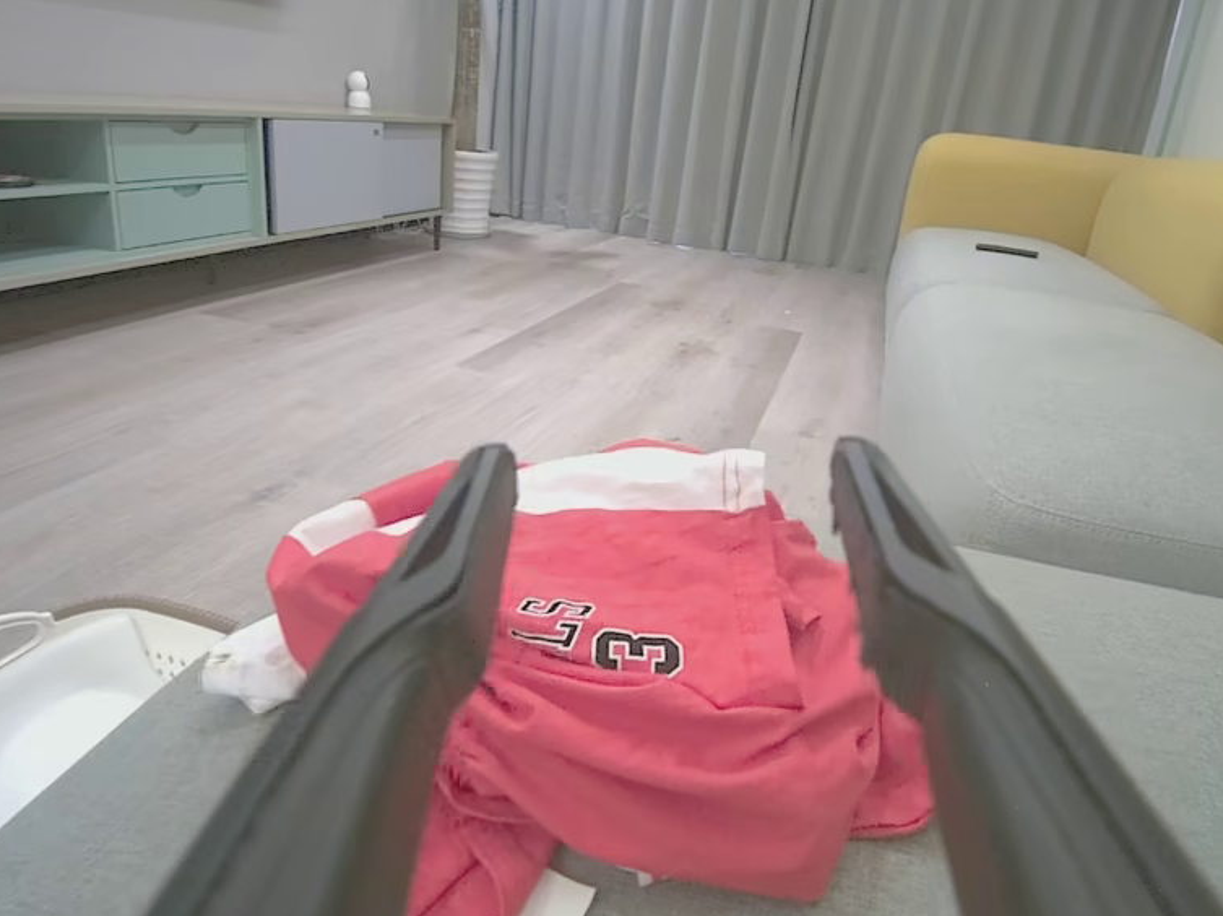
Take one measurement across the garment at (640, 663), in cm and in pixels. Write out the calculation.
Actual size ≈ 16.0 cm
Opposite edges: (612, 449), (669, 876)
Size in the image = √((669 − 612)² + (876 − 449)²) = 431 px
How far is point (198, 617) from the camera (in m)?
0.690
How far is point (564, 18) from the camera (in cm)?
377.9
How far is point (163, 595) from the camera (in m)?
0.958
